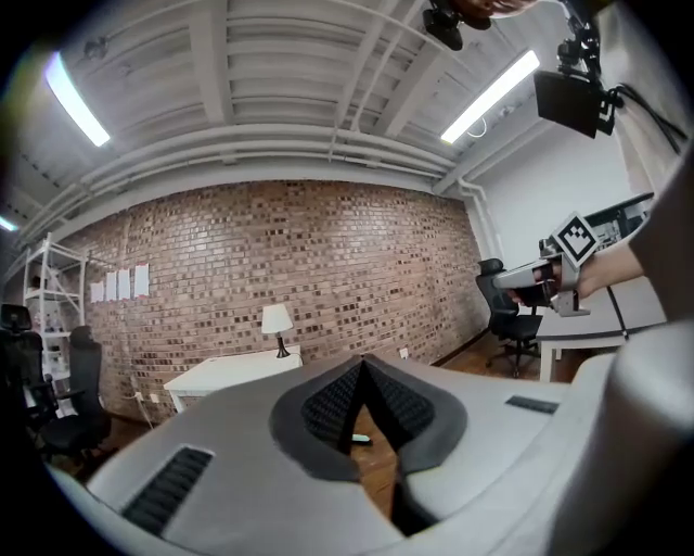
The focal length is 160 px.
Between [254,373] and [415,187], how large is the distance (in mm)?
2564

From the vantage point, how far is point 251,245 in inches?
48.59

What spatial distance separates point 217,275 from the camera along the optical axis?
1099mm

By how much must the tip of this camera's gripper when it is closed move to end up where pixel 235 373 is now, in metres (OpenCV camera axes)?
(-0.673, 0.496, 0.608)

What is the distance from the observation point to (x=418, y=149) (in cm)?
146.6

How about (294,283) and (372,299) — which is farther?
(372,299)

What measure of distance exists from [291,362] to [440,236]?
85.75 inches

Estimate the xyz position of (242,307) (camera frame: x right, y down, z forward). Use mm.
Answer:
(-888, 259, 1137)

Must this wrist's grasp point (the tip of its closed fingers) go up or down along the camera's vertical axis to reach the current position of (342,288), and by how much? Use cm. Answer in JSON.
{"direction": "down", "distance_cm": 6.3}

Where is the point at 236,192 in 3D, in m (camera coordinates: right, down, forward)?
(-1.101, -0.774, 1.243)

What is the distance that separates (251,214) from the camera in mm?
1267

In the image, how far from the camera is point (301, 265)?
135.9 cm

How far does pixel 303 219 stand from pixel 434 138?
2.013 metres

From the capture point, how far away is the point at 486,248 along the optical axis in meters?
2.213

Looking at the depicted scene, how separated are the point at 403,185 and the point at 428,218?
1.808ft

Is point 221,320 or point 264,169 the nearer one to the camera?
point 221,320

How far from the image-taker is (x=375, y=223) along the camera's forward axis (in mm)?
1684

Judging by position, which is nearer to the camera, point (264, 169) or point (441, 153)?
point (264, 169)

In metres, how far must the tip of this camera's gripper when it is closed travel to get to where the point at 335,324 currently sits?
1.326

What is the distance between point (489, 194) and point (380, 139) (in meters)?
1.901

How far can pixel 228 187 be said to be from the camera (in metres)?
1.217

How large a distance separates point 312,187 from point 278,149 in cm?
56.7

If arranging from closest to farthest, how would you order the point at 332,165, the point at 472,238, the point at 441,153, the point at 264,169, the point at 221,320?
the point at 221,320, the point at 264,169, the point at 332,165, the point at 441,153, the point at 472,238

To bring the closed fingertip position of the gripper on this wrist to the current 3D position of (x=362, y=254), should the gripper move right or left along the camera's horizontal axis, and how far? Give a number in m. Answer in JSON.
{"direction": "right", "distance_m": 0.073}

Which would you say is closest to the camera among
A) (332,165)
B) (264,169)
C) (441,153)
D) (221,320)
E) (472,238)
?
(221,320)

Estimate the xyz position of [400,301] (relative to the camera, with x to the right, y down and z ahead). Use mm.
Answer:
(475, 268, 1630)

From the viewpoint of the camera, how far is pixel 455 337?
183.0 cm
